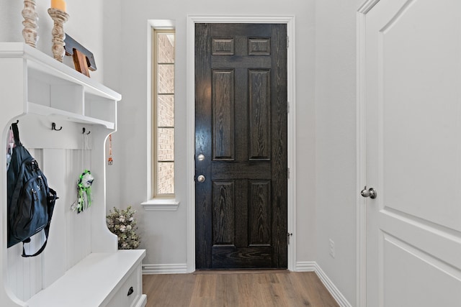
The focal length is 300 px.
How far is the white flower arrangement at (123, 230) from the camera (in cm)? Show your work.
Endpoints: (128, 206), (128, 249)
True size ≈ 35.1 cm
Apparent size = 249 - 206 = 43 px
Depth = focal length * true size / apparent size = 300 * 35.1 / 43 = 244.9 cm
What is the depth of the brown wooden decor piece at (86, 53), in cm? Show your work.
Endpoints: (64, 45), (96, 70)
True size ≈ 24.5 cm
Apparent size = sqrt((96 - 64)^2 + (70 - 45)^2) = 41 px
Depth = focal length * true size / apparent size = 300 * 24.5 / 41 = 179.3 cm
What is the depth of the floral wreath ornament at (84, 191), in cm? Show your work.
Endpoints: (89, 170), (78, 213)
True size ≈ 28.3 cm
Apparent size = sqrt((89 - 78)^2 + (213 - 170)^2) = 44 px
Depth = focal length * true size / apparent size = 300 * 28.3 / 44 = 193.0 cm
